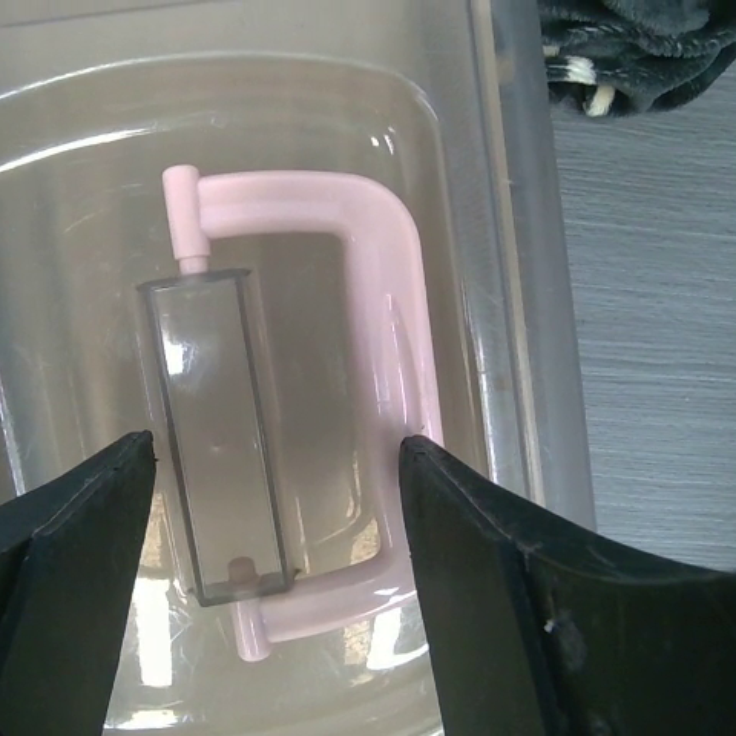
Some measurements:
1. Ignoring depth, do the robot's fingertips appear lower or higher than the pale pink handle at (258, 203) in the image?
lower
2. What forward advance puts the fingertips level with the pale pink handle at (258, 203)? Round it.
about 4 centimetres
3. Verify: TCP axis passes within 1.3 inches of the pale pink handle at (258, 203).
no
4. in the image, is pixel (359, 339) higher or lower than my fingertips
higher
